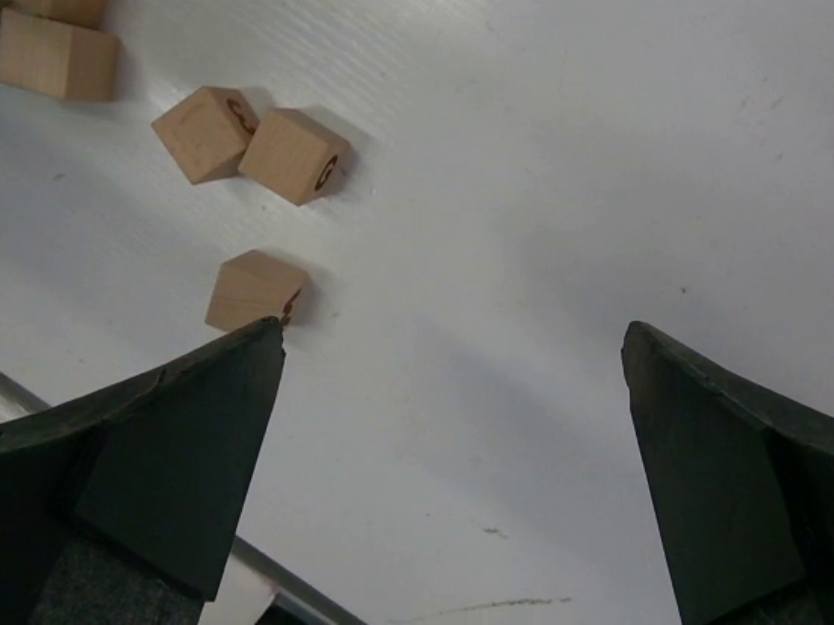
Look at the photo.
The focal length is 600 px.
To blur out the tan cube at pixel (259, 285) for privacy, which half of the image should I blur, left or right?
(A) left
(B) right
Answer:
A
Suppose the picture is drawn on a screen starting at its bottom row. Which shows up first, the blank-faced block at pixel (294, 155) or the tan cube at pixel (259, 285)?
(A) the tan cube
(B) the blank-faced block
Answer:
A
